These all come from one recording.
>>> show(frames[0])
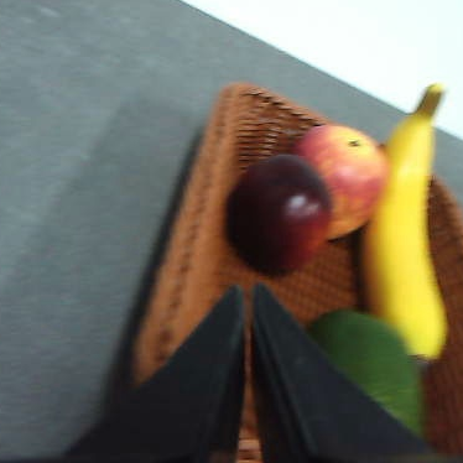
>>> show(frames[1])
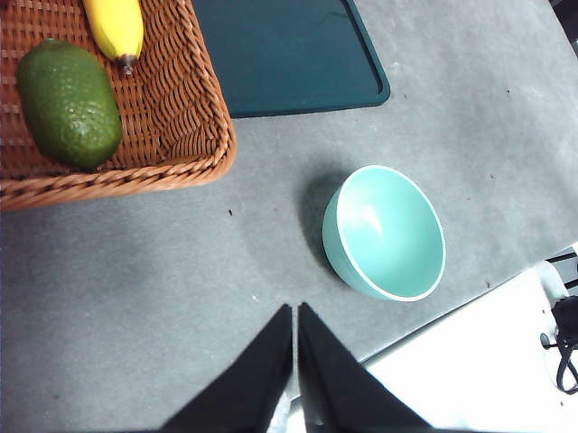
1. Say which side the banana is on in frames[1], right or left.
Left.
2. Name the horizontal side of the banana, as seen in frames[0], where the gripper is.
Left.
